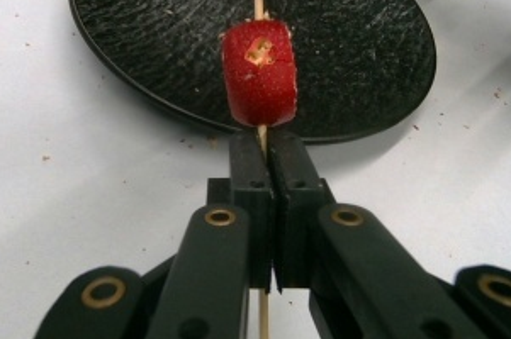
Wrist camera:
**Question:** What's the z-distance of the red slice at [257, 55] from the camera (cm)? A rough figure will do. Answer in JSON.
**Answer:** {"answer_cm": 9}

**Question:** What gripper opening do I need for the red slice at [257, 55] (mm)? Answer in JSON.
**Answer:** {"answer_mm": 17}

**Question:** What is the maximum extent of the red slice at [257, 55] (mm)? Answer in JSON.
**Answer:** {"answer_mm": 26}

